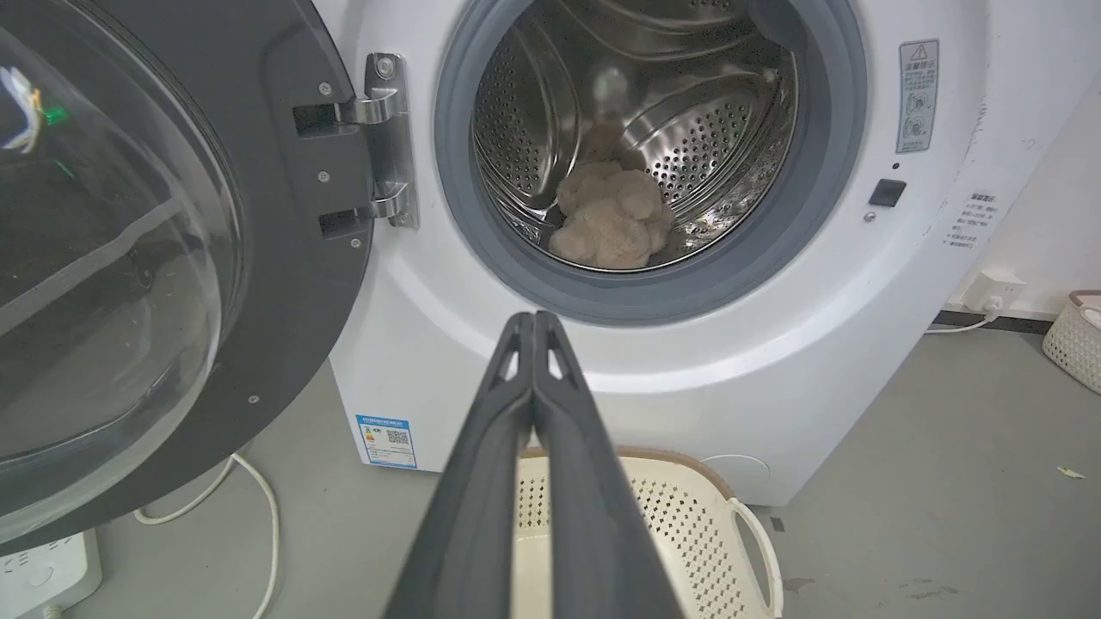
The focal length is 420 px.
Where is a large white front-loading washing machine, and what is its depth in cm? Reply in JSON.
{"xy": [235, 127], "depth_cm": 24.3}
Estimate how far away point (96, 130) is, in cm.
16.2
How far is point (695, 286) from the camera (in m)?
0.42
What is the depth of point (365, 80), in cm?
31.5
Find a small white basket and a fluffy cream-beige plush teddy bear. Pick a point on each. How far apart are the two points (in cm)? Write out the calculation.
Small white basket: pixel (690, 505), depth: about 50.9 cm
Fluffy cream-beige plush teddy bear: pixel (609, 237), depth: about 60.5 cm
Gap across the image: about 35.5 cm
Depth gap = 60.5 - 50.9 = 9.6 cm
Distance = sqrt(gap across the image^2 + depth gap^2) = sqrt(35.5^2 + 9.6^2) = 36.8 cm
